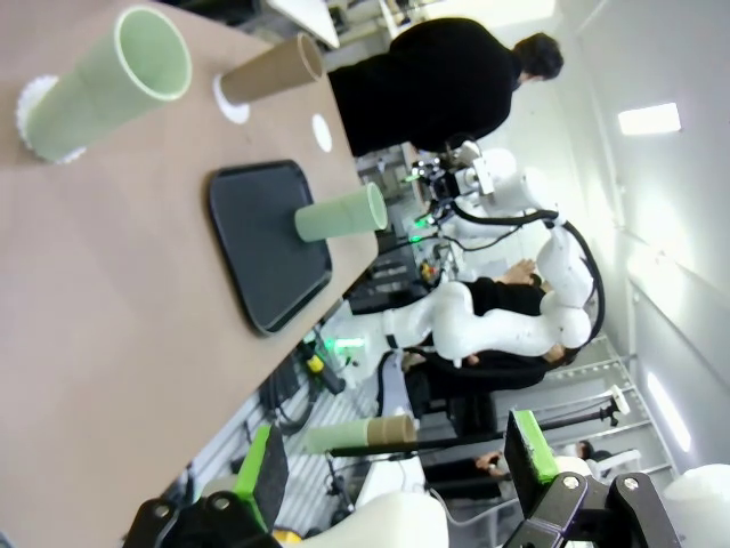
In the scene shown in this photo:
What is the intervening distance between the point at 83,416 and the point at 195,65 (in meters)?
0.524

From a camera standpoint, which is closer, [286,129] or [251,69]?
[251,69]

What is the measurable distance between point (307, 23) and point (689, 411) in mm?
3615

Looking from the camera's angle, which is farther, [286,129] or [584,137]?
[584,137]

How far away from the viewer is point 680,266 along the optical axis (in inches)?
99.88

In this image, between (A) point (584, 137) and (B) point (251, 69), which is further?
(A) point (584, 137)

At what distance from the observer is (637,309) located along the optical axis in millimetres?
3501

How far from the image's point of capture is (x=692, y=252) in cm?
233.8

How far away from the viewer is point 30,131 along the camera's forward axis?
27.6 cm

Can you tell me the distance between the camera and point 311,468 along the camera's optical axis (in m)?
0.918

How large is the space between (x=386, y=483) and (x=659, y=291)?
10.320ft

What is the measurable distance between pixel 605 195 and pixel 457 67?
348.2cm

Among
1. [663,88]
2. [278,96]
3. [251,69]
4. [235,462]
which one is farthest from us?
[663,88]

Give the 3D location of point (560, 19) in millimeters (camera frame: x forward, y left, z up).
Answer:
(3363, -2034, 2693)

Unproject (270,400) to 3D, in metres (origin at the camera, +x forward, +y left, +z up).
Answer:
(0.827, 0.193, -0.247)

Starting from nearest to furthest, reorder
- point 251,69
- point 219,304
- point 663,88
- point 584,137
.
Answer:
point 219,304
point 251,69
point 663,88
point 584,137

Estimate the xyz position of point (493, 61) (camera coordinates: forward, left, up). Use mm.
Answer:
(1179, -420, 712)

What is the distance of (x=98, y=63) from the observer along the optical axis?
0.230 m

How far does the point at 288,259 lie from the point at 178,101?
335 millimetres

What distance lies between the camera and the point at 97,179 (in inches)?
14.53

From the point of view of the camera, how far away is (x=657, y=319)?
306.0 centimetres

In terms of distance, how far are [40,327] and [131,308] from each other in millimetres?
116

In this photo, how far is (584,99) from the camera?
3.703 m
